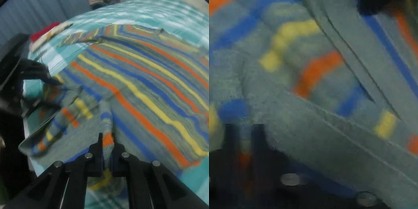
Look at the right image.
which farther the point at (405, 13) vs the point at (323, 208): the point at (405, 13)
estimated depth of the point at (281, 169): 9 centimetres
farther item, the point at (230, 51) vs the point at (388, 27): the point at (388, 27)
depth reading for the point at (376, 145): 13 centimetres
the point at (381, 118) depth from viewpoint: 14 centimetres
